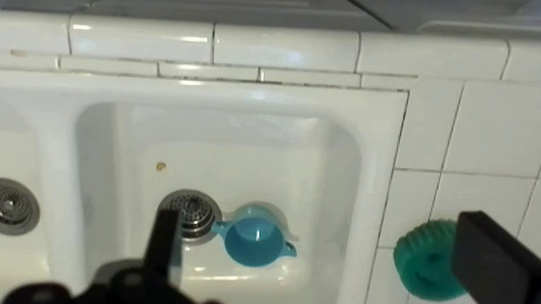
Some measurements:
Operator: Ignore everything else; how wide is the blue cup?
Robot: Around 0.095 m across.
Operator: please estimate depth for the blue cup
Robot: About 0.845 m.
